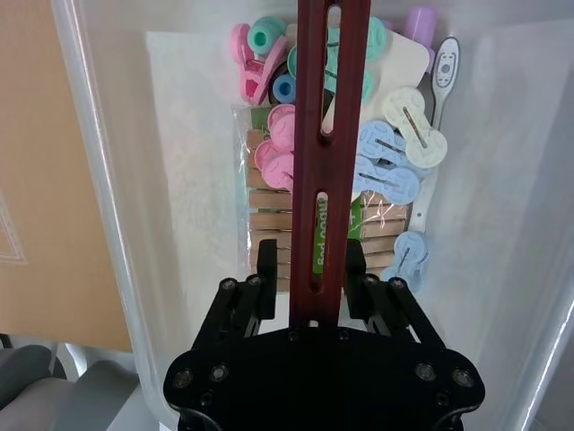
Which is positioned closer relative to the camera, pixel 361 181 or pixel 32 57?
pixel 361 181

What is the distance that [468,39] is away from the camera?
0.725 feet

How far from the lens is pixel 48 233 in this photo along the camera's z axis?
0.428m

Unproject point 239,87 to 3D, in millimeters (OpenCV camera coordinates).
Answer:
(-32, -89, 244)

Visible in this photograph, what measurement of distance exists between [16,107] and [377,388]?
0.426 m

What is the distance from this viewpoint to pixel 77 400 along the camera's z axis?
501 mm

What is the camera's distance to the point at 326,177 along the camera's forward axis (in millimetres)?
119

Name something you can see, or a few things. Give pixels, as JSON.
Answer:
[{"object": "handle", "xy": [326, 108]}]

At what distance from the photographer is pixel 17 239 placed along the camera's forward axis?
44.1 centimetres

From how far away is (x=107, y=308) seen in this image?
46.4 centimetres

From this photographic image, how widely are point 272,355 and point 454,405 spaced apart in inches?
2.20

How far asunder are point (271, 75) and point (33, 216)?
0.360 metres

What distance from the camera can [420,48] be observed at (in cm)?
20.6

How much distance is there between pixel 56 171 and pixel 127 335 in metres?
0.234

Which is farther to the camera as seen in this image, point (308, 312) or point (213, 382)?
point (308, 312)

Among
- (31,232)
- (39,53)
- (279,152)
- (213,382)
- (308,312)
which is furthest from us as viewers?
(31,232)

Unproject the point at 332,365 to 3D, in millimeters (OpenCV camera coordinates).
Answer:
(15, 48, 112)

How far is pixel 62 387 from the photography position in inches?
22.60
